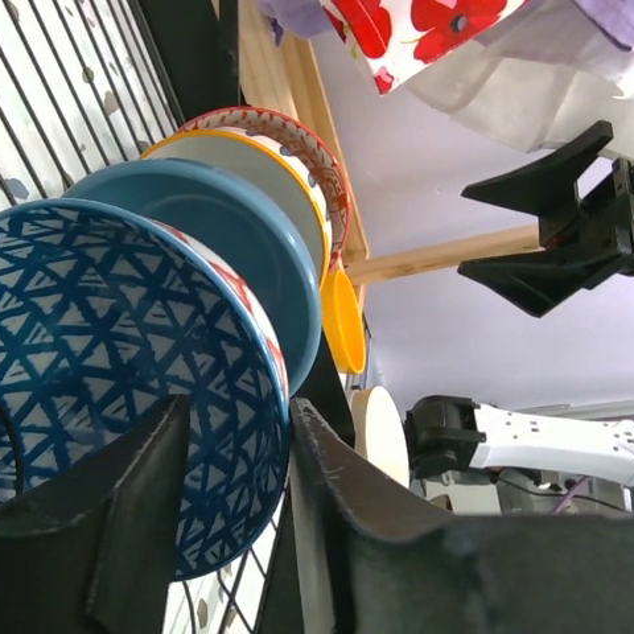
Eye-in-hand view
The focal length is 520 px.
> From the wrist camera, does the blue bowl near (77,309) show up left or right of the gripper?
Left
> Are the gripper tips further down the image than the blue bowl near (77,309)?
Yes
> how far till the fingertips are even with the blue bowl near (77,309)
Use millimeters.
Roughly 33 millimeters
